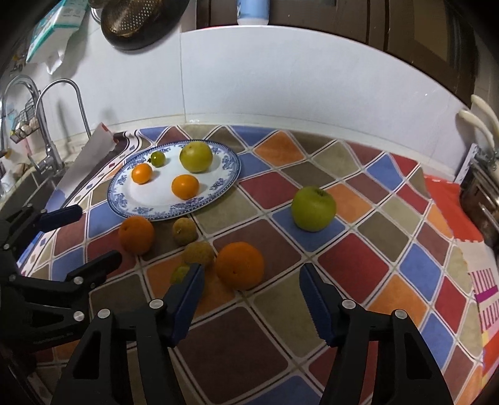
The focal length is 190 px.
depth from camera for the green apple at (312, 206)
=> Around 18.5 cm
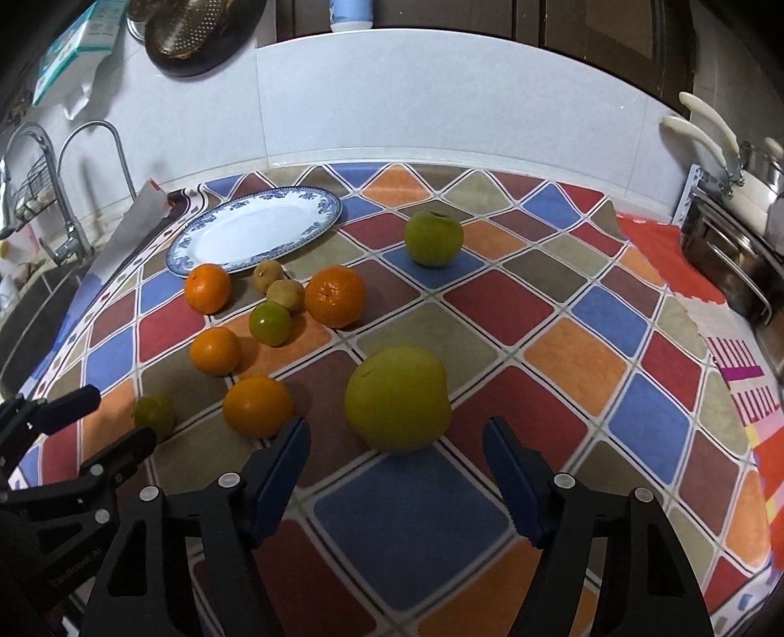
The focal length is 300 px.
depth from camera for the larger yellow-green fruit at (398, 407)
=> Around 11.8 cm
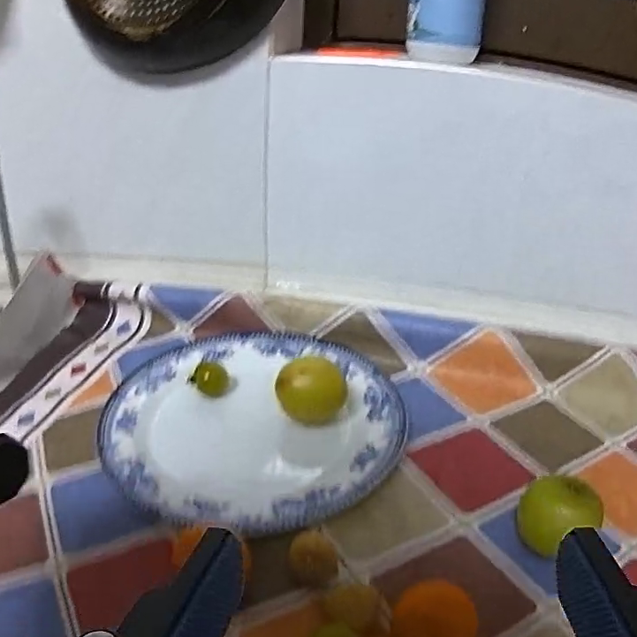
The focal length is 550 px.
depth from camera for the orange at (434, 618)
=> Around 22.6 cm
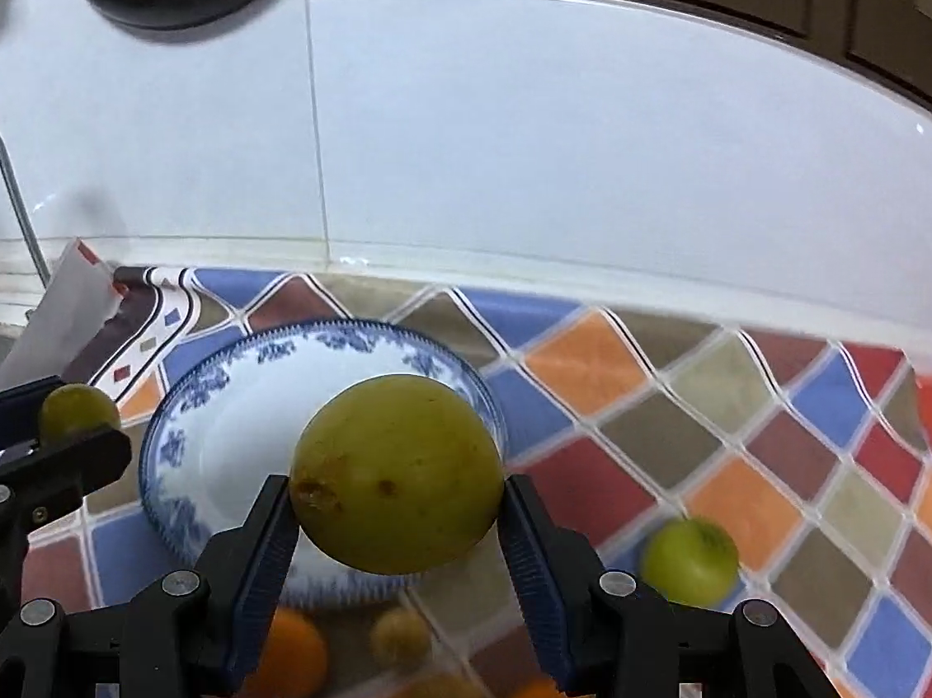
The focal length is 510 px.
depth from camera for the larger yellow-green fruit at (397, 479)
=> Around 9.9 cm
